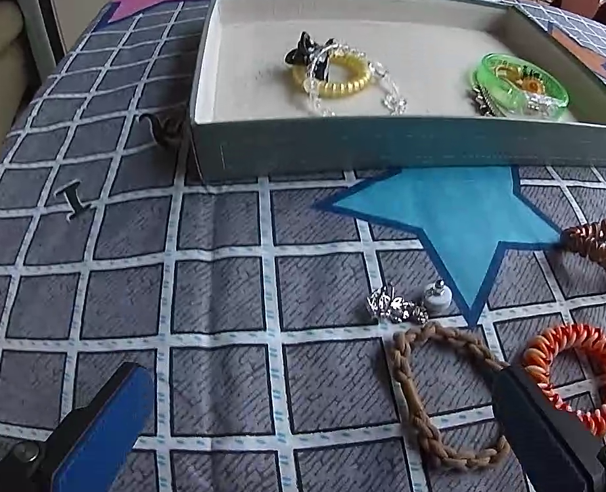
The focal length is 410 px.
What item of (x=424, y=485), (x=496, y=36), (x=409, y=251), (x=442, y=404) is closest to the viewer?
(x=424, y=485)

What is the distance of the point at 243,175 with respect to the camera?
0.208 meters

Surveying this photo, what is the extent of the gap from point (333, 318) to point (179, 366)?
6.4 cm

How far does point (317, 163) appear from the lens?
8.26 inches

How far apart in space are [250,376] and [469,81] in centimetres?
27.4

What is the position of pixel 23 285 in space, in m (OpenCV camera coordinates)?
(-0.139, 0.019, 0.166)

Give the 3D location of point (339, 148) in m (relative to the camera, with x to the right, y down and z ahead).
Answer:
(0.018, -0.050, 0.203)

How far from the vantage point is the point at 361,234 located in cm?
18.9

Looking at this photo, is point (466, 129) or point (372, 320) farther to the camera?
point (466, 129)

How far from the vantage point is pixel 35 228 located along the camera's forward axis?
0.617 ft

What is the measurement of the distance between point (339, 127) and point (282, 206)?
0.157 ft

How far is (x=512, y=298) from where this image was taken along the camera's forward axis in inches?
6.70

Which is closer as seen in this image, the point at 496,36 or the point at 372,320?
the point at 372,320

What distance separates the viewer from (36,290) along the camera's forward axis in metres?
0.165

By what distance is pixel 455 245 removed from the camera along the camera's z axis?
188 millimetres

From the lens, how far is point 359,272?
176 mm

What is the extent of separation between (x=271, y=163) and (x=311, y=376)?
110mm

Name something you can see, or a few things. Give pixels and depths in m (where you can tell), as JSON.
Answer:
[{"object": "grey-green tray", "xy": [408, 146], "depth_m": 0.207}, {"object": "green bangle", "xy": [524, 80]}, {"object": "silver charm", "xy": [392, 306], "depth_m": 0.166}, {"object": "small black clip", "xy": [73, 198]}, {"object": "orange coil tie", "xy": [583, 379]}]
